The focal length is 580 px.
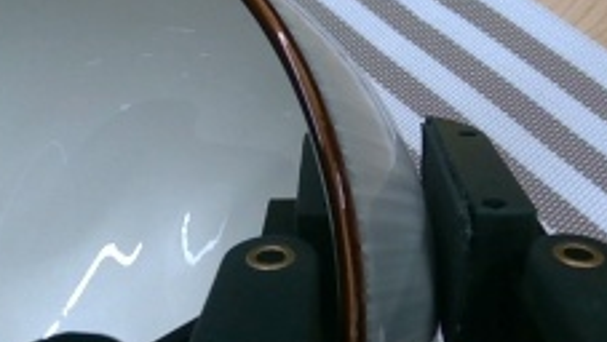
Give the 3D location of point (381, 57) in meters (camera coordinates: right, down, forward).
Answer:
(0.031, -0.045, 0.227)

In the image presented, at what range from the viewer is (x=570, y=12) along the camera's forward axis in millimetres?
223

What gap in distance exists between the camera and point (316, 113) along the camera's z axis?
79 mm

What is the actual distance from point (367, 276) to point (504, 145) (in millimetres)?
142

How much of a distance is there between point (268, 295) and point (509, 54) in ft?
0.59

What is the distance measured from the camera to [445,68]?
0.22 metres

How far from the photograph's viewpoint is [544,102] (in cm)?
20.5

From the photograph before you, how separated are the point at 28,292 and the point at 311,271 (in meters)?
0.14

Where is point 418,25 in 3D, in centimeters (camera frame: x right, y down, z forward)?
(4.7, -5.9, 23.2)

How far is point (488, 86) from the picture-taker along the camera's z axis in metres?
0.21

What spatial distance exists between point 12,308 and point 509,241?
0.15 meters

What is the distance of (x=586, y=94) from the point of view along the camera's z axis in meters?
0.20

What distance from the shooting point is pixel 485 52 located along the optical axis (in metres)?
0.22

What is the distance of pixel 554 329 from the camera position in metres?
0.06

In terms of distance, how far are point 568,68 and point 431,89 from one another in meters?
0.05

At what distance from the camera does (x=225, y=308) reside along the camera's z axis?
0.220 ft

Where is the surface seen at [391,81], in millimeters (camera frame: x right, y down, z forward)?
(34, -34, 221)

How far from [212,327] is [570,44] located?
0.20m
